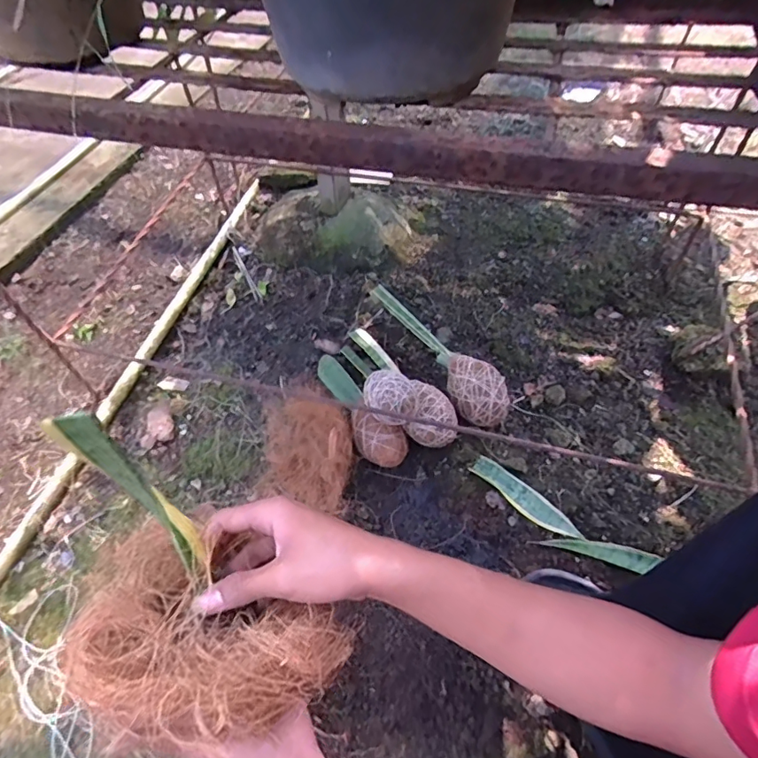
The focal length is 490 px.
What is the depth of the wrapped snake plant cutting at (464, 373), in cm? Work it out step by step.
Edge pixels: (380, 284), (488, 428)
Actual size ≈ 28.1 cm
Apparent size = sqrt((488 - 380)^2 + (428 - 284)^2) = 180 px
Distance from the camera = focal length * actual size / apparent size = 490 * 28.1 / 180 = 76.5 cm
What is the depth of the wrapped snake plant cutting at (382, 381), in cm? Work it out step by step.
Edge pixels: (348, 335), (414, 412)
Actual size ≈ 15.2 cm
Apparent size = sqrt((414 - 348)^2 + (412 - 335)^2) = 101 px
Distance from the camera = focal length * actual size / apparent size = 490 * 15.2 / 101 = 73.7 cm
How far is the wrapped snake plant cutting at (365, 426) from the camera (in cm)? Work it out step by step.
Edge pixels: (317, 366), (404, 458)
Actual size ≈ 19.0 cm
Apparent size = sqrt((404 - 317)^2 + (458 - 366)^2) = 127 px
Distance from the camera = focal length * actual size / apparent size = 490 * 19.0 / 127 = 73.3 cm
